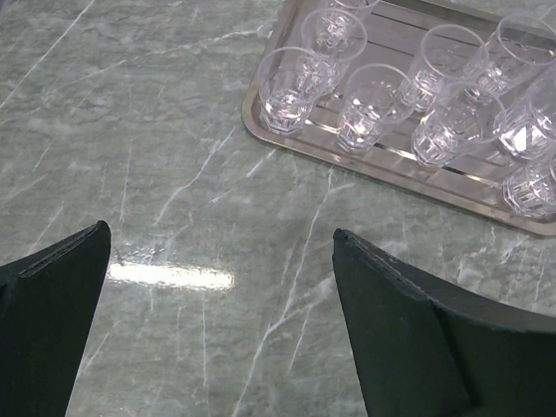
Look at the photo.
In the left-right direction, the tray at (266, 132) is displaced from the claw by 3.5 cm to the right.
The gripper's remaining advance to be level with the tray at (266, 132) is 22.4 cm.
